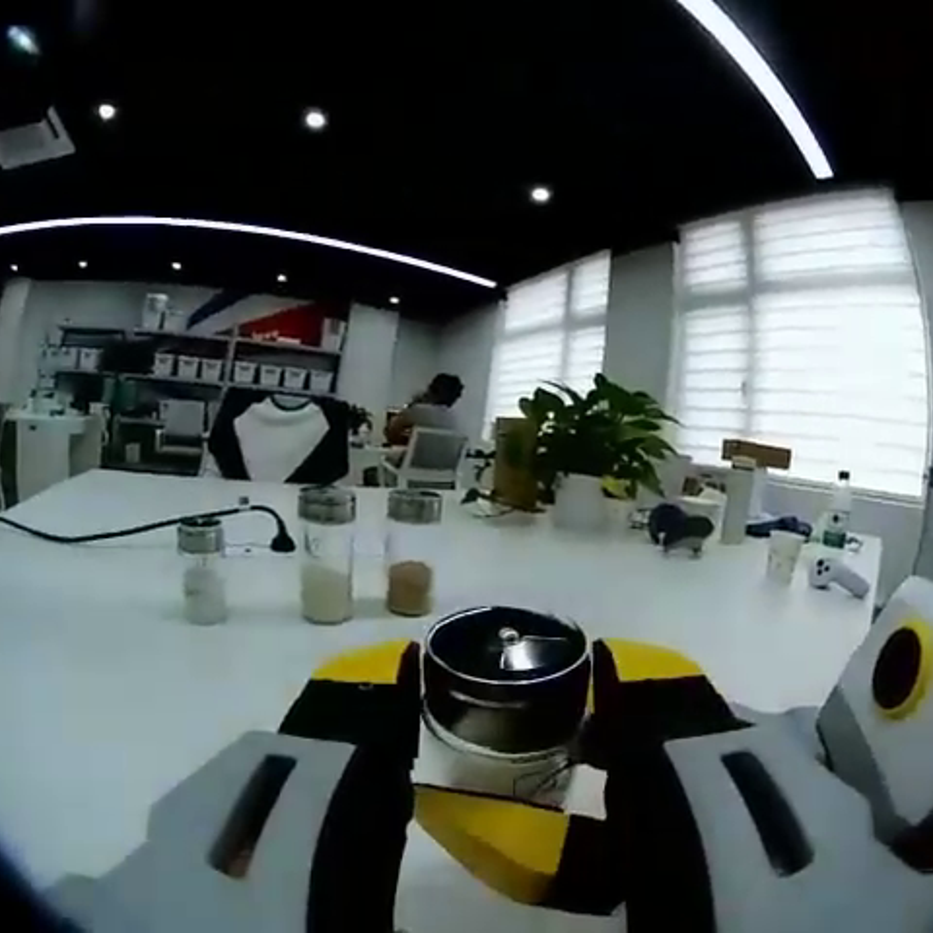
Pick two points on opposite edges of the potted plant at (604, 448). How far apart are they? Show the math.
Actual size ≈ 29.8 cm
Edges: (535, 465), (662, 435)
Apparent size = sqrt((662 - 535)^2 + (465 - 435)^2) = 130 px
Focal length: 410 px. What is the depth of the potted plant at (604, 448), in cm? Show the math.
Depth = focal length * actual size / apparent size = 410 * 29.8 / 130 = 94.0 cm
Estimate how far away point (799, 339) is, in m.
1.773
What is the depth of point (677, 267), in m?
2.462
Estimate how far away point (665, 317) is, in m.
2.550
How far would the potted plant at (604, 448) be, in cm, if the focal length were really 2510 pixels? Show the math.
Depth = focal length * actual size / apparent size = 2510 * 29.8 / 130 = 575.4 cm
